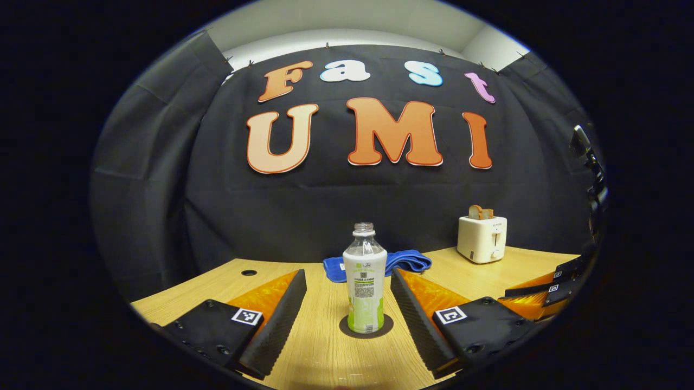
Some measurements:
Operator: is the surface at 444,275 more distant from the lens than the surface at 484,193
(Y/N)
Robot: N.
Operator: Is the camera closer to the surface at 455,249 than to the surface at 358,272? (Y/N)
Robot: N.
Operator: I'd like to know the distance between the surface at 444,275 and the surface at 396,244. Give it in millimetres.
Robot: Around 242 mm.
